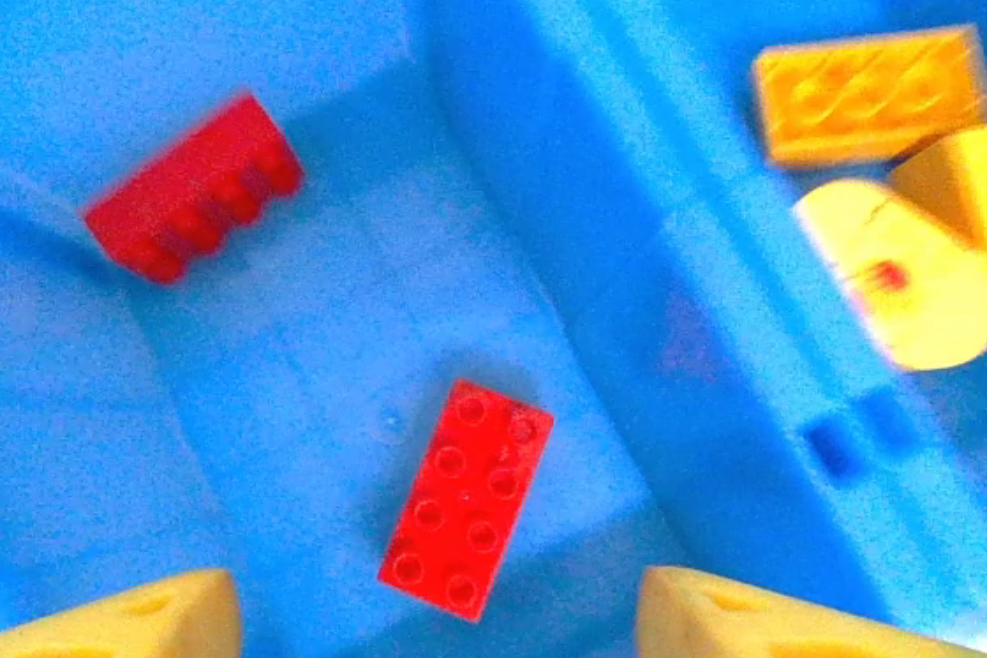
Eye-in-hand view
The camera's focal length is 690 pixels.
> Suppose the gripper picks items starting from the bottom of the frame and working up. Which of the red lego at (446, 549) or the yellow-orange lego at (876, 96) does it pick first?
The red lego
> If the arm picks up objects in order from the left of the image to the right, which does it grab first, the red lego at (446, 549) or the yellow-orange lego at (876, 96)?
The red lego
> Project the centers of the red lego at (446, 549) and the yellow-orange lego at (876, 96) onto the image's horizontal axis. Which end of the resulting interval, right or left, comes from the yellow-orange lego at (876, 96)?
Right
